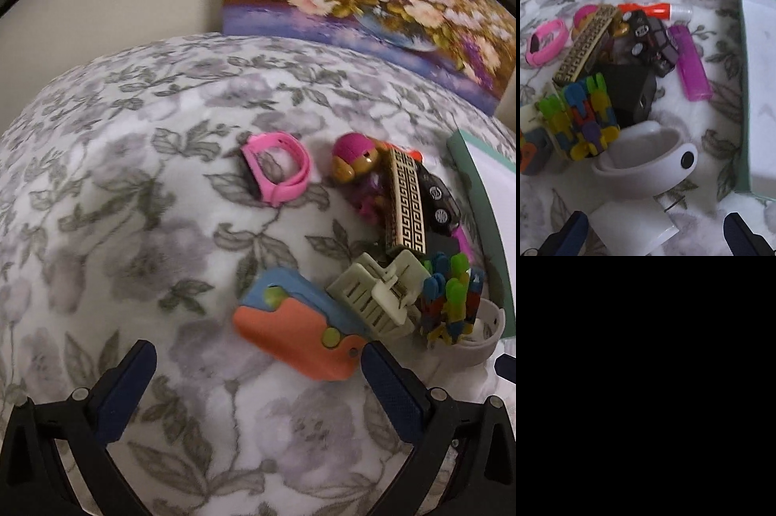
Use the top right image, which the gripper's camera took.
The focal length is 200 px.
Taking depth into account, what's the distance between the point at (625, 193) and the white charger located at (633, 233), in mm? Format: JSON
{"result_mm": 28}
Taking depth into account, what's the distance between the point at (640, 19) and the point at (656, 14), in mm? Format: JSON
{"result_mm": 38}
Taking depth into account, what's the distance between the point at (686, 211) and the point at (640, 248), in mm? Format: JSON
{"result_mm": 45}
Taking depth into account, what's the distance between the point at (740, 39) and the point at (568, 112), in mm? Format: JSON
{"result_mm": 177}
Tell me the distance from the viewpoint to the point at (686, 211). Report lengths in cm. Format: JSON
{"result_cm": 13.2}
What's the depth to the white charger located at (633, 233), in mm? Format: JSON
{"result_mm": 107}
